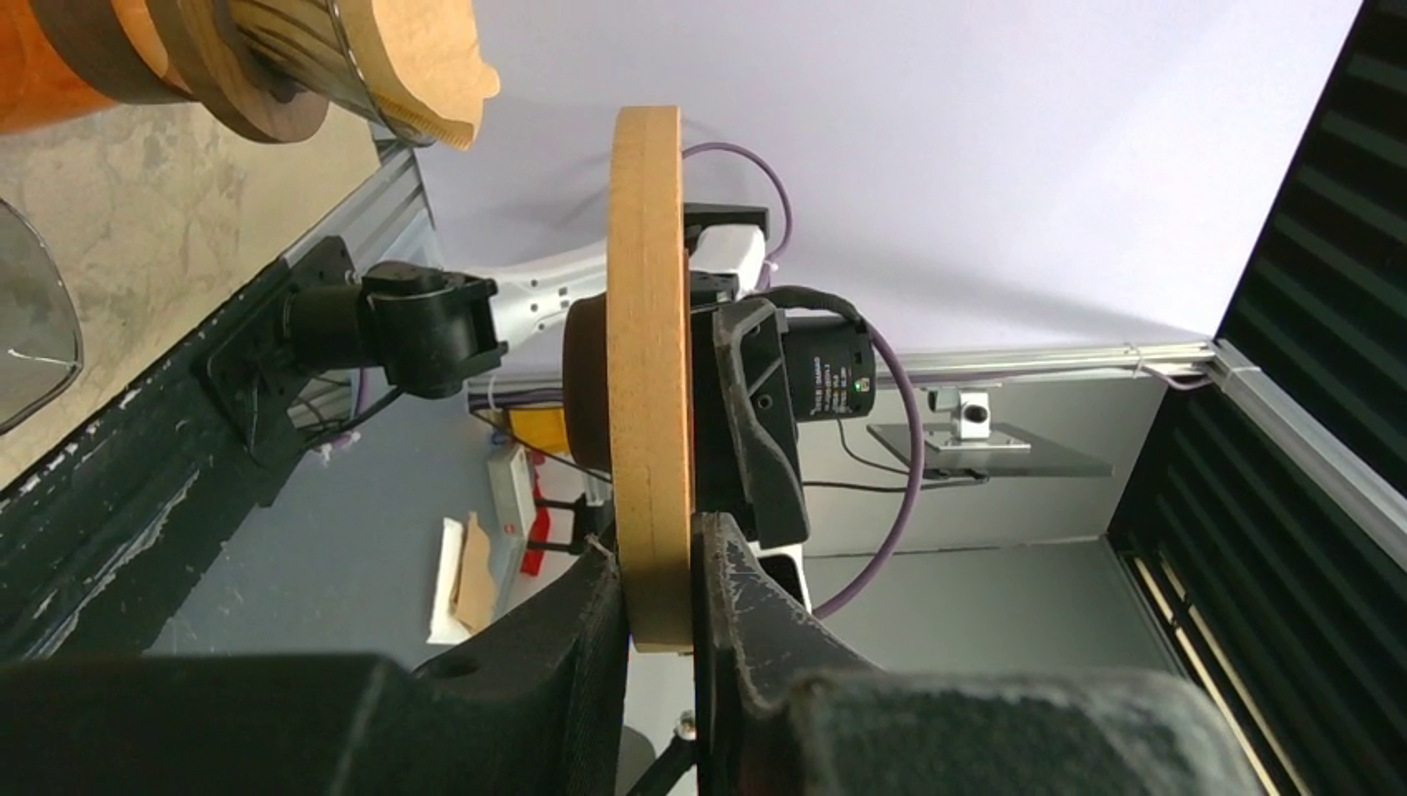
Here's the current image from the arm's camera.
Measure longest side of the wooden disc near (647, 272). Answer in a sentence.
The overall length of the wooden disc near (647, 272) works out to 9.3 cm.

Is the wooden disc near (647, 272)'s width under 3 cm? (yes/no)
yes

